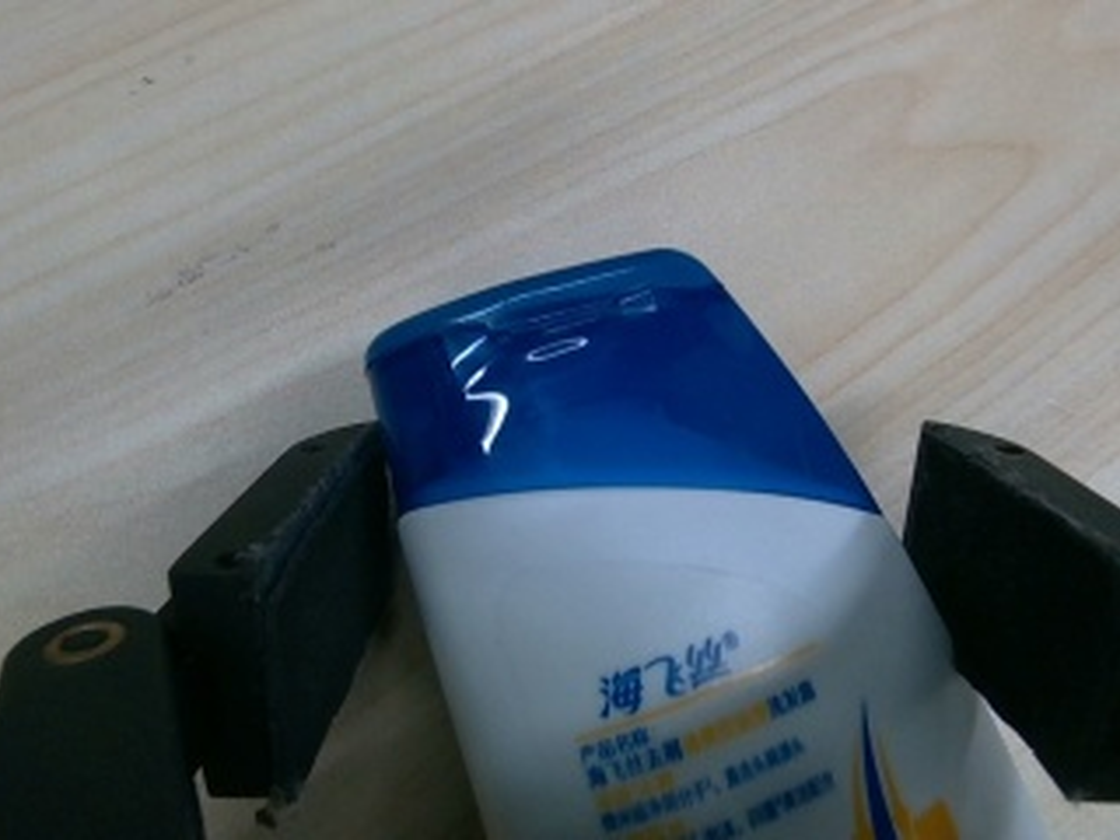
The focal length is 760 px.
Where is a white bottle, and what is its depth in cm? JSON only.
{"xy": [708, 691], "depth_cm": 7.0}
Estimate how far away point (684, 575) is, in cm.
7.4
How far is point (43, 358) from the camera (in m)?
0.110
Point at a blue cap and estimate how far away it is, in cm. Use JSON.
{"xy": [593, 376], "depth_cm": 8.1}
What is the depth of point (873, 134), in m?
0.126
